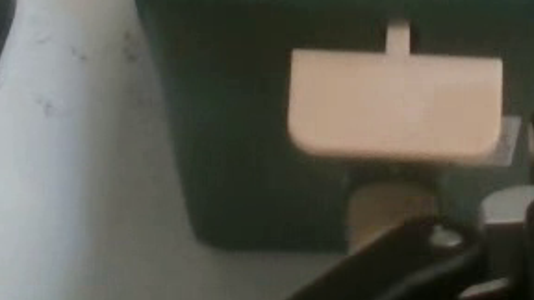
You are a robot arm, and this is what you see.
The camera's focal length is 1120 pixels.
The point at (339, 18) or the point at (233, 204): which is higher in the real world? point at (339, 18)
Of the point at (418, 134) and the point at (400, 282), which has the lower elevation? point at (418, 134)
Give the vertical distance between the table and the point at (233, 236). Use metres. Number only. 0.015
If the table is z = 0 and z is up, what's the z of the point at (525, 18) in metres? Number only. 0.144
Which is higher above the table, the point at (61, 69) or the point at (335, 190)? point at (335, 190)
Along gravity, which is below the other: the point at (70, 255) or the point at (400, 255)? point at (70, 255)
